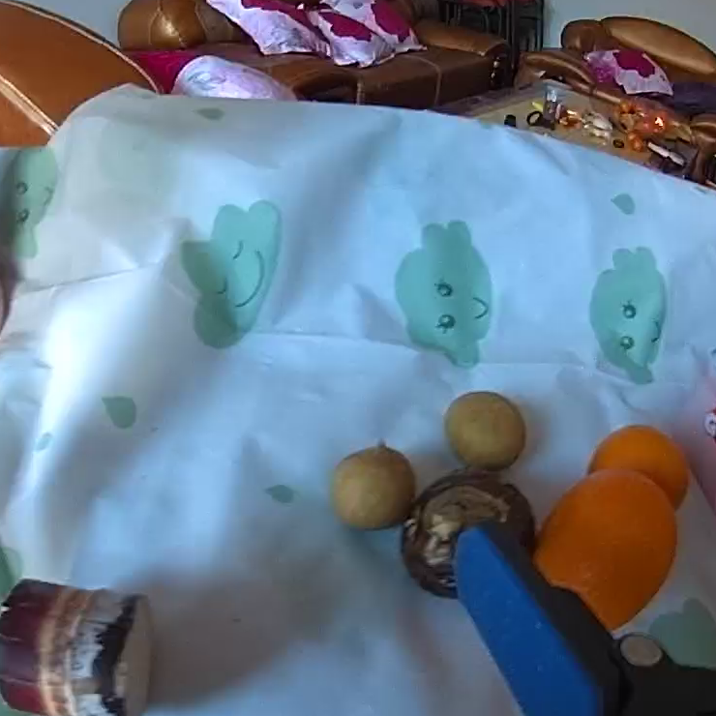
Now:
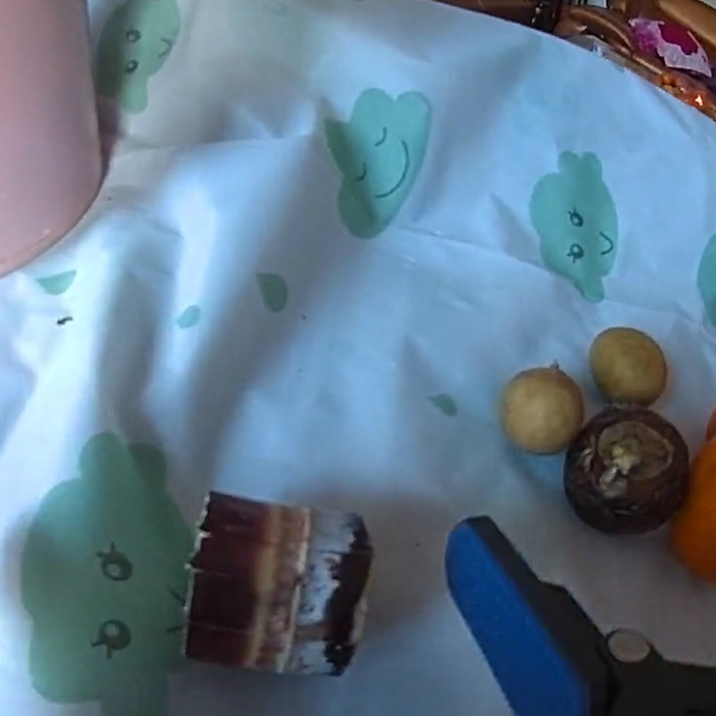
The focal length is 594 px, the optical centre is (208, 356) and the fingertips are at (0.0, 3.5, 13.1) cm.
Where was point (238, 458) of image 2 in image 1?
[84, 553]
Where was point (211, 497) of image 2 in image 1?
[21, 583]
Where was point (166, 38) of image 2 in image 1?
[48, 187]
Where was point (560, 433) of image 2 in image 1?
[380, 509]
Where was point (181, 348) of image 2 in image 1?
[36, 468]
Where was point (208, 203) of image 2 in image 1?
[72, 338]
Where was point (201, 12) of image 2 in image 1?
[74, 158]
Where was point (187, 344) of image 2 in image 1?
[40, 465]
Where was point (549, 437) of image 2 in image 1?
[369, 514]
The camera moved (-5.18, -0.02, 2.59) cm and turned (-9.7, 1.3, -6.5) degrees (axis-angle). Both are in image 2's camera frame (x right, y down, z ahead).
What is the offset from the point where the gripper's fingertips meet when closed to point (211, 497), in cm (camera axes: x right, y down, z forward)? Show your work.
In image 1: (21, 583)
Lens distortion: too large to triangulate
Depth by eye ≈ 10.6 cm
Right of the camera = (x - centre x) * depth / focal length = (211 - 208) * 10.6 / 594 = 0.1 cm
Down from the camera = (y - centre y) * depth / focal length = (497 - 356) * 10.6 / 594 = 2.5 cm
From the fingertips = (right, down, depth) - fingertips = (0.1, 2.5, 10.6) - (0.0, 3.5, 13.1) = (0.1, -1.0, -2.5) cm
Between the fingers? maybe
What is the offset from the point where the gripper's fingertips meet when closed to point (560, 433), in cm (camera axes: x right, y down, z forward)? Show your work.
In image 1: (380, 509)
Lens distortion: too large to triangulate
Depth by eye ≈ 13.8 cm
Right of the camera ≈ 9.5 cm
Down from the camera ≈ 2.1 cm
From the fingertips = (right, down, depth) - fingertips = (9.5, 2.1, 13.8) - (0.0, 3.5, 13.1) = (9.5, -1.4, 0.7) cm
Between the fingers? no
